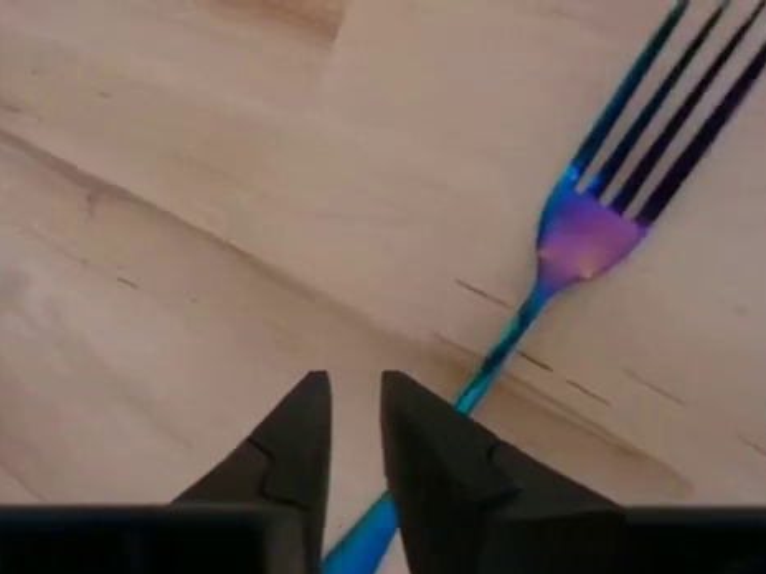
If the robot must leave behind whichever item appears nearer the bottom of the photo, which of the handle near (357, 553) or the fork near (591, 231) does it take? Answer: The fork.
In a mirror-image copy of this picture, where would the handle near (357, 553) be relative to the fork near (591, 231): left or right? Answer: Right.
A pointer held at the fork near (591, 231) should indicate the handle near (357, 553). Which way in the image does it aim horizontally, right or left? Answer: Left.
